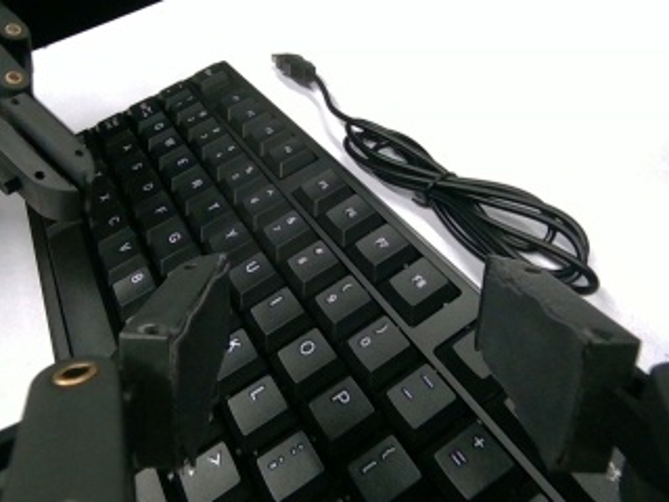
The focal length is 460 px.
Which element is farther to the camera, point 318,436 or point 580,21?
point 580,21

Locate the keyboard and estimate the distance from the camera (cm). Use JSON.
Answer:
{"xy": [264, 260], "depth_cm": 15.8}

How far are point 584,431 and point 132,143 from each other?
0.725ft

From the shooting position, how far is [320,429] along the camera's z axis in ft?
0.392

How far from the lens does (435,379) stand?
122mm

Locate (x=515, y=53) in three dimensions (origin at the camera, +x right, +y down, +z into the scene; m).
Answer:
(0.099, -0.108, 0.253)

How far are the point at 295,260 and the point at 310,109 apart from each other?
0.406ft

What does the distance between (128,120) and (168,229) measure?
0.326ft

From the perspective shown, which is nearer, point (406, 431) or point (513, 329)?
point (513, 329)

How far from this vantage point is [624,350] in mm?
68

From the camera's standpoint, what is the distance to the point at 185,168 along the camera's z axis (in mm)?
200

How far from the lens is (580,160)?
0.196 meters

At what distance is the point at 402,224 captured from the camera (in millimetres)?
159

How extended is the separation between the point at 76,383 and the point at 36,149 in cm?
12.8

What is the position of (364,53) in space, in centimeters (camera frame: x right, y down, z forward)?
(1.8, -12.0, 27.8)

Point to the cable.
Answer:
[463,189]

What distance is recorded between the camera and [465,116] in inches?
8.88

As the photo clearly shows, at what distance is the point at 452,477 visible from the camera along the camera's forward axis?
10.7cm

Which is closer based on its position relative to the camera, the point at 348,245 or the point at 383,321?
the point at 383,321
